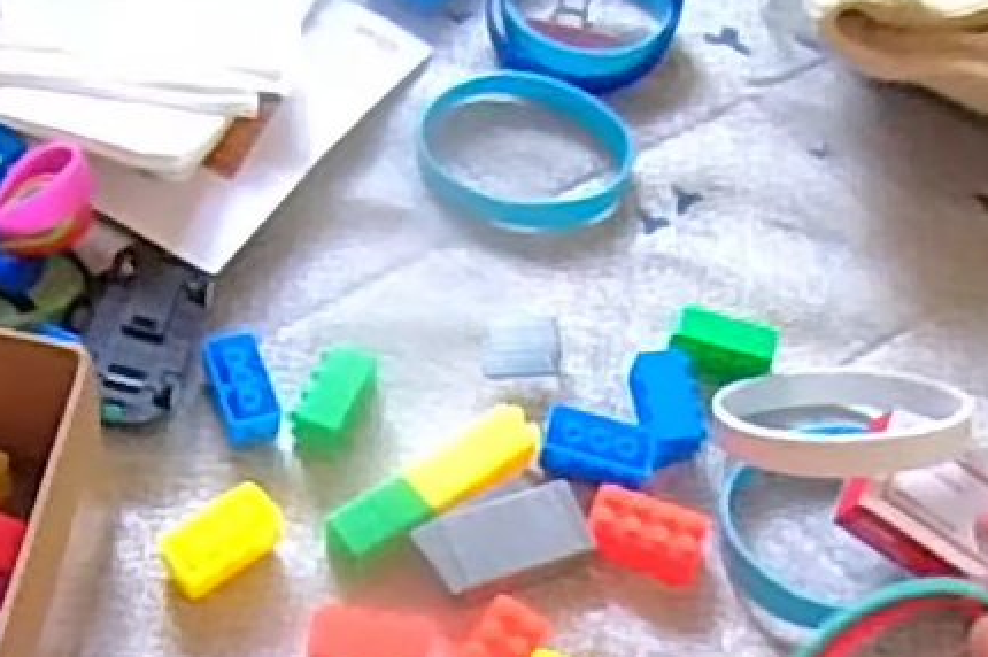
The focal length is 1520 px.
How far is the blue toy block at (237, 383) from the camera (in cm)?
45.4
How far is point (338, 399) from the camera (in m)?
0.450
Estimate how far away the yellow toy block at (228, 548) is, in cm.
42.7
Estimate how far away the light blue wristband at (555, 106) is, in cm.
51.4
